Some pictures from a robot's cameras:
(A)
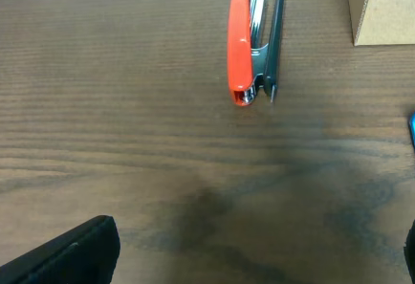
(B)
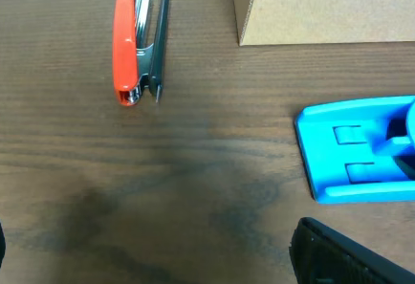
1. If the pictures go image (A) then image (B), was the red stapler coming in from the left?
No
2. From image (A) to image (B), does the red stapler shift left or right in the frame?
Left
